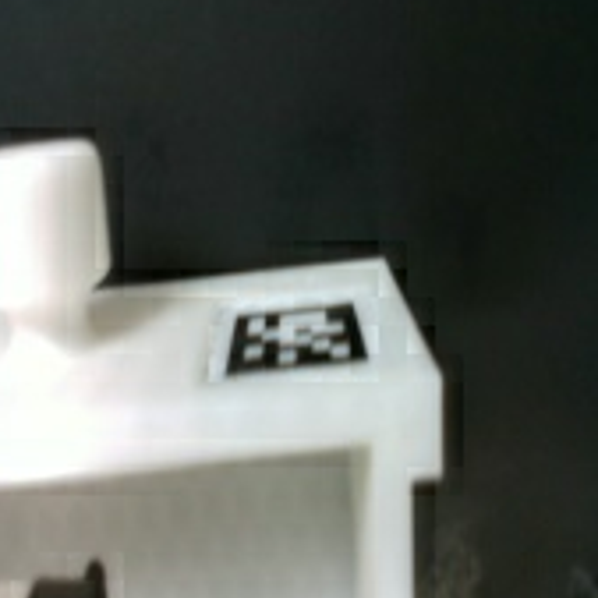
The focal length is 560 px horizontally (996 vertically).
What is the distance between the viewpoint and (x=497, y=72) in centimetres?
10.6

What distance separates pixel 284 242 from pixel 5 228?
0.166 feet

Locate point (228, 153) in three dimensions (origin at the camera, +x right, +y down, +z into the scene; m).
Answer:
(-0.014, -0.016, 0.108)

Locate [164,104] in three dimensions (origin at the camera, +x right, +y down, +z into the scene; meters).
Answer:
(-0.025, -0.021, 0.106)

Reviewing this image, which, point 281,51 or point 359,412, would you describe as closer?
point 359,412

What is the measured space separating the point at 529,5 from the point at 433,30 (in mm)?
18

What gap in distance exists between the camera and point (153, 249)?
11.1cm

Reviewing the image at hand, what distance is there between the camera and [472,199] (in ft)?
0.36

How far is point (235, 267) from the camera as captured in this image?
0.11 metres

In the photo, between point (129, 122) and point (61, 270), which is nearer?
point (61, 270)

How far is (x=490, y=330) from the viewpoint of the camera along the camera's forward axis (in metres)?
0.11

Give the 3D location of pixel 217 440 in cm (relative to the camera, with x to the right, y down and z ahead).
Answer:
(-1.0, 1.0, 7.0)

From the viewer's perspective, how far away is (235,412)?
0.228 feet

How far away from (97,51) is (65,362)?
0.125ft

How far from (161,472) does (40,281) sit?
0.04 m

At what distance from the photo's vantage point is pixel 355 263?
4.36 inches

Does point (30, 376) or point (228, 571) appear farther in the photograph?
point (228, 571)

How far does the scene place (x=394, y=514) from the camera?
72 mm

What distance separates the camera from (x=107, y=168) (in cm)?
10.8

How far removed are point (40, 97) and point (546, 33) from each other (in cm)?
9.5
